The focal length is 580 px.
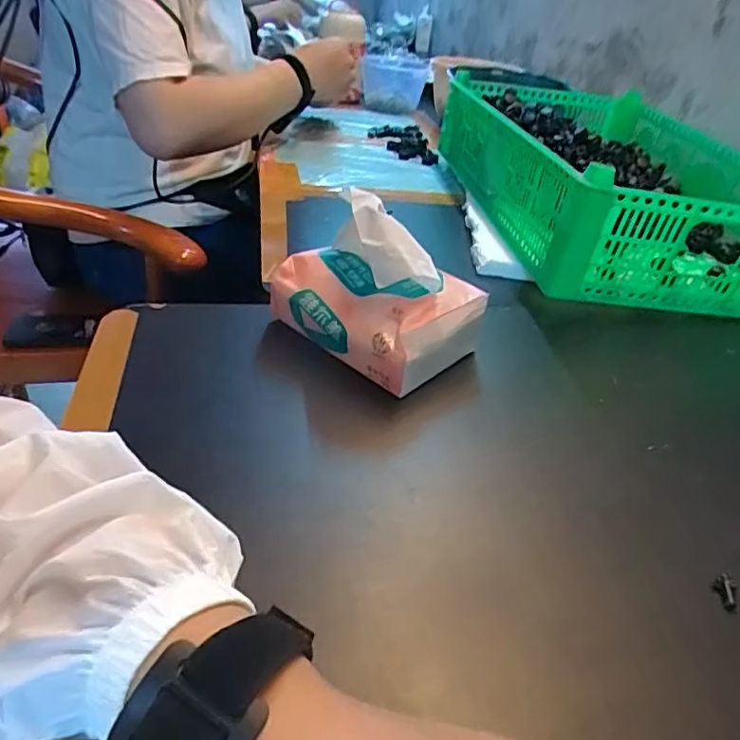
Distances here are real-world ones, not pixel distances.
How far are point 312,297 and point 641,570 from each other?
266 millimetres

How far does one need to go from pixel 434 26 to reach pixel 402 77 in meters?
1.020

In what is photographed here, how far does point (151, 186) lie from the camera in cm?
84.2

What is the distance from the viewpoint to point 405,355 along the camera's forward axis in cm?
38.0

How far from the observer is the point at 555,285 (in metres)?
0.507

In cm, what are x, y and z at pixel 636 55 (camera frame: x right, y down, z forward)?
(42.6, -50.3, 93.3)

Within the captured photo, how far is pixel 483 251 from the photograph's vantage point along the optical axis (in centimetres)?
57.9

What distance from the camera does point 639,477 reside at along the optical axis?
0.356m

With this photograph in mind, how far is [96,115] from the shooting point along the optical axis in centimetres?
76.8

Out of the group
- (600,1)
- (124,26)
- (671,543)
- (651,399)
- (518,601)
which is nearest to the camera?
(518,601)

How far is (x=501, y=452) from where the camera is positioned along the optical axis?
363 mm

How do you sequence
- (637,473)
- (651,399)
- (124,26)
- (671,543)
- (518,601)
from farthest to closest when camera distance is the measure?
1. (124,26)
2. (651,399)
3. (637,473)
4. (671,543)
5. (518,601)

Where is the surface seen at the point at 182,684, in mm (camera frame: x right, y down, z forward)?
(-53, 88, 164)

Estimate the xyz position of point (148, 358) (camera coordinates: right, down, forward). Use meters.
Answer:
(-0.157, -0.008, 0.413)

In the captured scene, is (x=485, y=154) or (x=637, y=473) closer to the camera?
(x=637, y=473)

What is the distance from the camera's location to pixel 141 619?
0.189 m

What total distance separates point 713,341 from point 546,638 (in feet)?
1.185

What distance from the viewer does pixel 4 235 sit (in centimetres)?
99.1

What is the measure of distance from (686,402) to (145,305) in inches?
16.21

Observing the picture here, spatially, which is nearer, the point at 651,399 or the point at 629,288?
the point at 651,399

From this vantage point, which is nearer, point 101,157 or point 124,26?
point 124,26

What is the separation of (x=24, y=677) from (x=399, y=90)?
125.1cm

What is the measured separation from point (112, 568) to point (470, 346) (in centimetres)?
30.6
